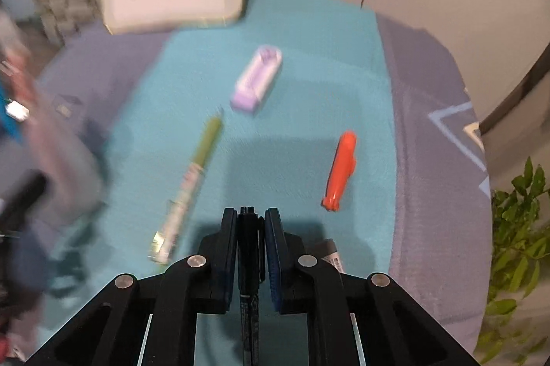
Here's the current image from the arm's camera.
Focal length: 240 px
Prompt: If x increases rightward in the image, is the image x of the orange marker seen at 340,170 minus the image x of the green pen seen at 194,183 negative or positive?
[A] positive
[B] negative
Response: A

Prompt: If a vertical crop line were drawn between the orange marker seen at 340,170 and the lilac correction tape seen at 256,78, which side, right or left, should you keep to retain the lilac correction tape seen at 256,78?
[A] left
[B] right
Response: A

Prompt: Picture a shutter sliding up over the image from the bottom. Which gets covered first: the lilac correction tape seen at 256,78 or the green pen seen at 194,183?
[A] the lilac correction tape
[B] the green pen
Response: B

